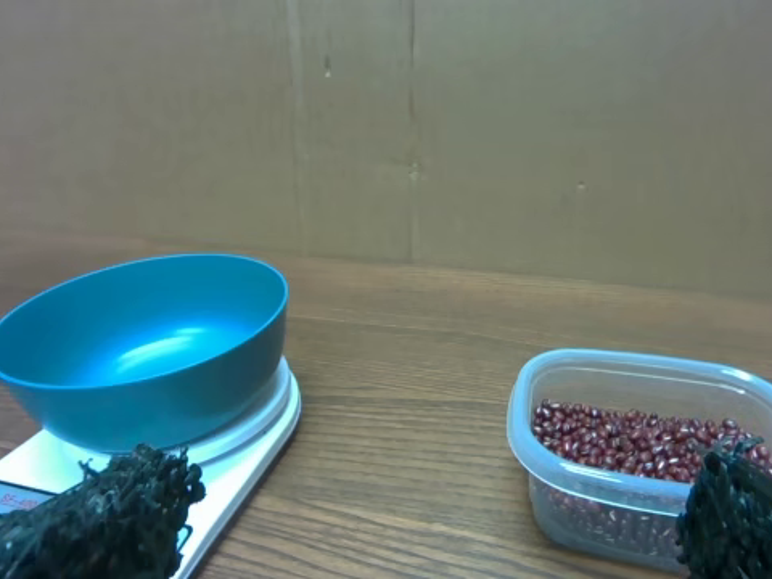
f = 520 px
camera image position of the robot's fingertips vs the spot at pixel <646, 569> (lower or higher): higher
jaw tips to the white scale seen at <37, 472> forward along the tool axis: 16 cm
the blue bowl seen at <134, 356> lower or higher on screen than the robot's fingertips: higher
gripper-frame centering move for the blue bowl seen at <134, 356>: left by 22 cm, down by 13 cm
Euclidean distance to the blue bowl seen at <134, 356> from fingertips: 36 cm
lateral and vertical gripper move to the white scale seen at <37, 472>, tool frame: left by 24 cm, down by 16 cm
